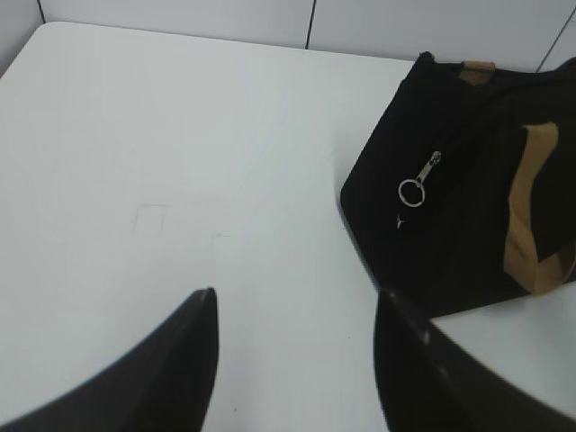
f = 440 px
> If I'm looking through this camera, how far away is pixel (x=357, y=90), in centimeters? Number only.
65.4
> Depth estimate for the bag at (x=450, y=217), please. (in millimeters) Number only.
325
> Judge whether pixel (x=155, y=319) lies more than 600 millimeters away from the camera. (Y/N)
N
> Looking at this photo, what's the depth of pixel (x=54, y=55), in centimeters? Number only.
63.1
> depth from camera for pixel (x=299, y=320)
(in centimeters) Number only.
38.7
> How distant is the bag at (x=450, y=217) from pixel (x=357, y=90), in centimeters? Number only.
37.4
